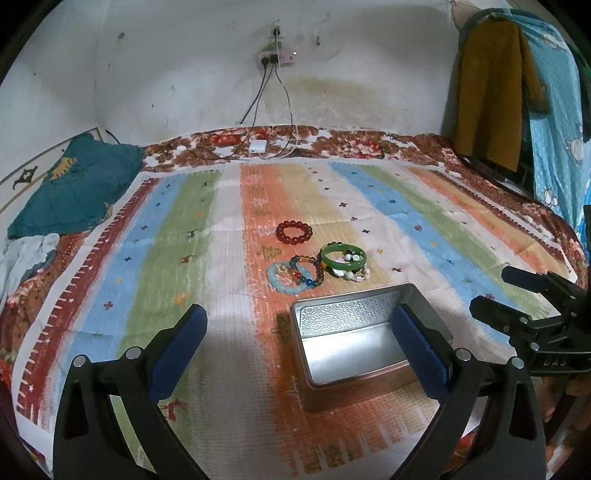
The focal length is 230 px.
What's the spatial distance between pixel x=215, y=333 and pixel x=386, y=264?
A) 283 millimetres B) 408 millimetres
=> A) 283 millimetres
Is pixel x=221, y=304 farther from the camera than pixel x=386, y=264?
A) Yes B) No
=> B) No
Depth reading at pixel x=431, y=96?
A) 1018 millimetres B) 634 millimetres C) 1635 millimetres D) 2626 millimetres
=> A) 1018 millimetres
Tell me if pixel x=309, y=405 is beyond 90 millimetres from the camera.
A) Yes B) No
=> A) Yes
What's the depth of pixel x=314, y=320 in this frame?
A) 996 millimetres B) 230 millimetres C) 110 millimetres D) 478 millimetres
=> B) 230 millimetres
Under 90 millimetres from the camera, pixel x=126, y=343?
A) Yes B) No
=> B) No
